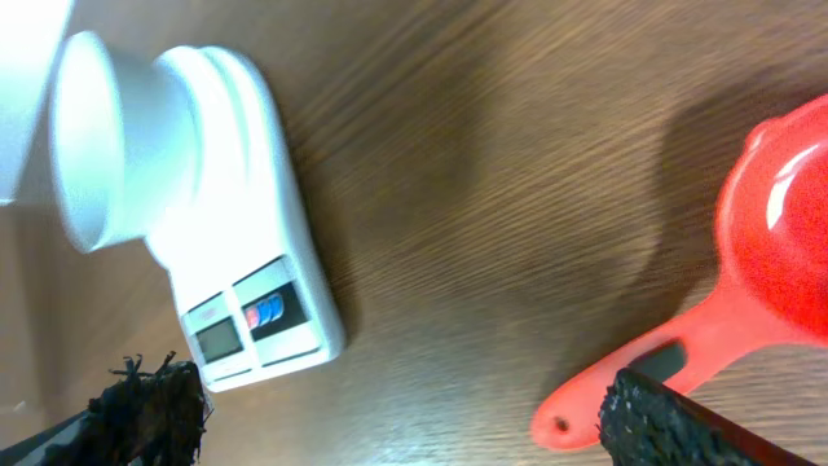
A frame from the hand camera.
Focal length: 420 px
Query: Identify whether the scale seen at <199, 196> is left or right of the gripper in the image.
Result: left
Query: How far should you strafe to line up with the scoop seen at <763, 310>? Give it in cm. Positive means left.
Result: -8.8
Query: In the wrist-mounted camera's frame, is an up or a down shift needed to point at the scoop seen at <763, 310>?
Result: up
